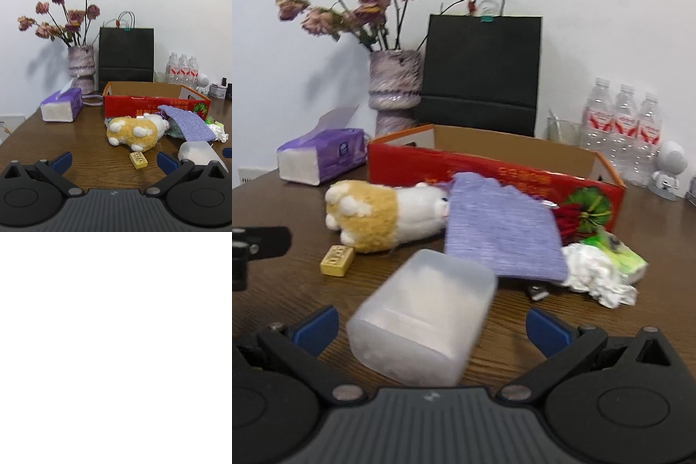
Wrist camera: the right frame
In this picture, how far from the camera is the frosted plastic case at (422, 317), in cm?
It's 15.1 centimetres away.

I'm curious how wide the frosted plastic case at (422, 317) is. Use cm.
roughly 6.7 centimetres

